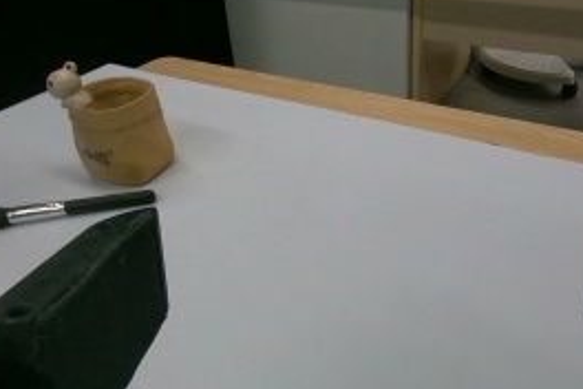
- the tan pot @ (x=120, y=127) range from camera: 39.5 cm
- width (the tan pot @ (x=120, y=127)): 7.8 cm
